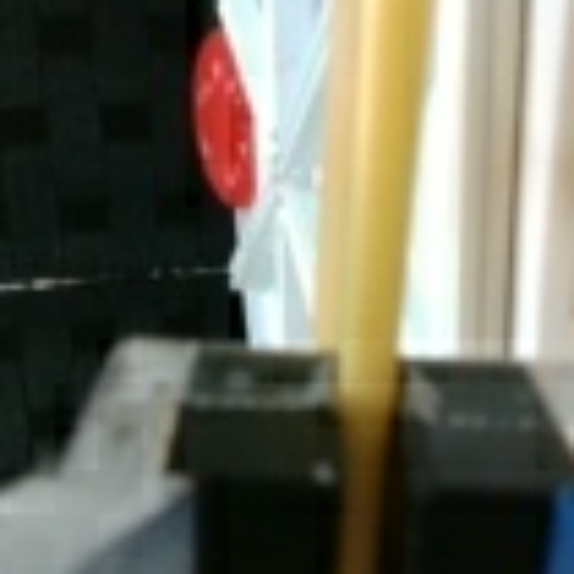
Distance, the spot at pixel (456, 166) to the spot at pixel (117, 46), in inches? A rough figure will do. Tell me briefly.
Between the spot at pixel (456, 166) and the spot at pixel (117, 46), the distance is 21in.
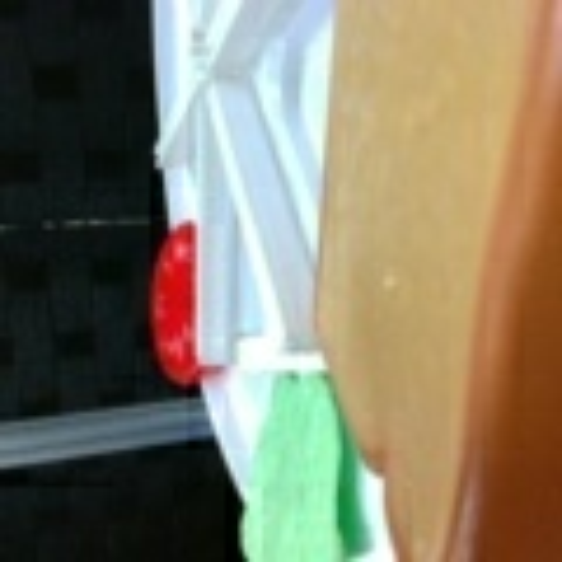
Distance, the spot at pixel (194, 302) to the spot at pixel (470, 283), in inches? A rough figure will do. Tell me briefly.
Between the spot at pixel (194, 302) and the spot at pixel (470, 283), the distance is 9in.
